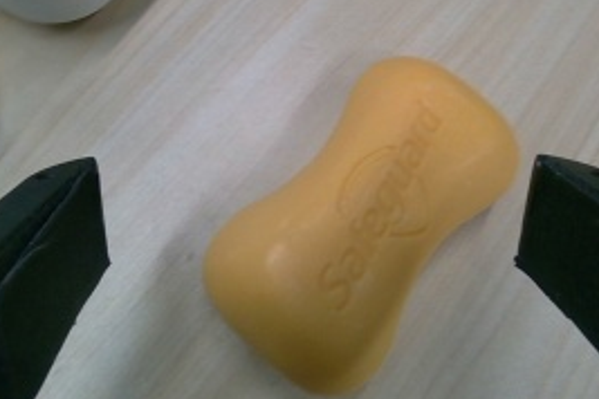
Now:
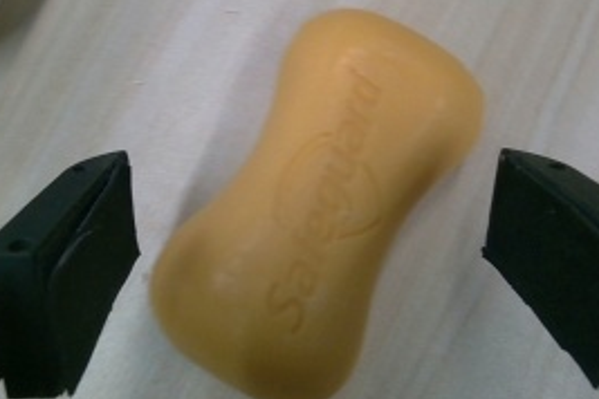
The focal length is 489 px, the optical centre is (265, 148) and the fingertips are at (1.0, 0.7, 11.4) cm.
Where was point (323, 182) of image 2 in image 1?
[383, 185]
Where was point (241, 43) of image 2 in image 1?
[311, 74]
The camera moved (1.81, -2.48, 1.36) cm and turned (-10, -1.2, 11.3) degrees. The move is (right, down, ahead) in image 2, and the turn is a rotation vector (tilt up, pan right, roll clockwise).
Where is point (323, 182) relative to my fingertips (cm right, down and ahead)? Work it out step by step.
In image 1: (383, 185)
Lens distortion: small
Without the rotation = (383, 185) rotated by (10, 1.2, -11.3) degrees = (391, 75)
Parallax in y = 75 − 182 = -107 px
Pixels from centre = 75 − 148 = -73 px
Depth = (focal length × move down − pixels from centre × move ahead) / parallax = (489 × (-2.48) − (-73) × 1.36) / (-107) = (-1212.72 − (-99.28)) / (-107) = -1113.44 / (-107) = 10.4 cm
Right of the camera = (x − centre x) × depth / focal length = (323 − 265) × 10.4 / 489 = 1.2 cm
Down from the camera = (y − centre y) × depth / focal length = (182 − 148) × 10.4 / 489 = 0.7 cm
Offset = (right, down, depth) − fingertips = (1.2, 0.7, 10.4) − (1.0, 0.7, 11.4) = (0.2, 0.0, -1.0) cm
Between the fingers? yes
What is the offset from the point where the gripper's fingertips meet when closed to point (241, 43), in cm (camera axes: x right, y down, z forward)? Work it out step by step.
In image 1: (311, 74)
Lens distortion: small
Without the rotation = (311, 74) rotated by (10, 1.2, -11.3) degrees = (299, -25)
Parallax in y = -25 − 43 = -68 px
Pixels from centre = -25 − 148 = -173 px
Depth = (focal length × move down − pixels from centre × move ahead) / parallax = (489 × (-2.48) − (-173) × 1.36) / (-68) = (-1212.72 − (-235.28)) / (-68) = -977.44 / (-68) = 14.4 cm
Right of the camera = (x − centre x) × depth / focal length = (241 − 265) × 14.4 / 489 = -0.7 cm
Down from the camera = (y − centre y) × depth / focal length = (43 − 148) × 14.4 / 489 = -3.1 cm
Offset = (right, down, depth) − fingertips = (-0.7, -3.1, 14.4) − (1.0, 0.7, 11.4) = (-1.7, -3.8, 3.0) cm
Between the fingers? no
